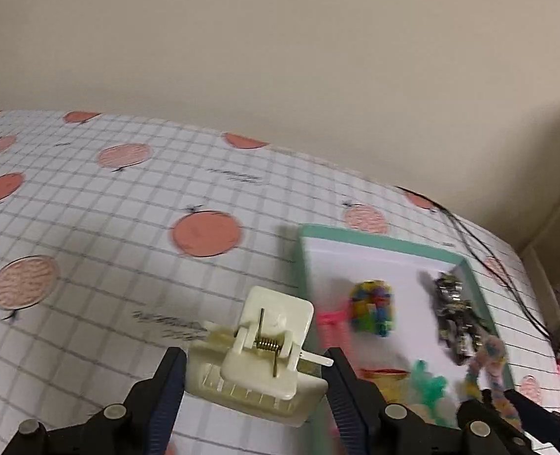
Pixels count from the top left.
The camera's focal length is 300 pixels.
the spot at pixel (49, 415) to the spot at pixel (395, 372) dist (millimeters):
258
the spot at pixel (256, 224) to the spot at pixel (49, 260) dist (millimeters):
211
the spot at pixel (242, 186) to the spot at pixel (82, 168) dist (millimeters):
207
